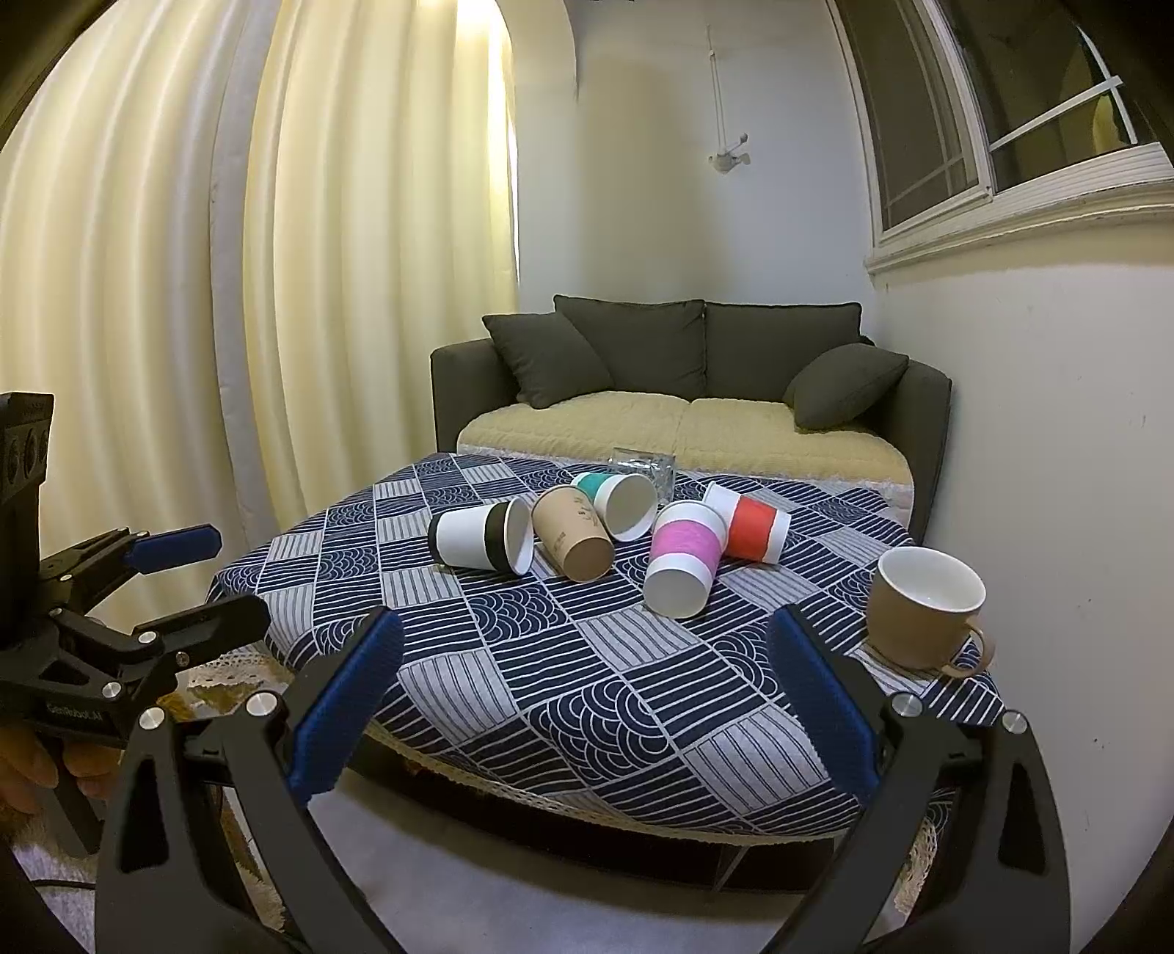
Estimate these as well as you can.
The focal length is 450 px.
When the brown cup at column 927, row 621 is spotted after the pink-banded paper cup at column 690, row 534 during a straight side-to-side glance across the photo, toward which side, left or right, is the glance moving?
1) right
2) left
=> 1
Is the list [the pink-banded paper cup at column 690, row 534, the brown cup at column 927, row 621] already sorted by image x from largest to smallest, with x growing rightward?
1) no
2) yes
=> 1
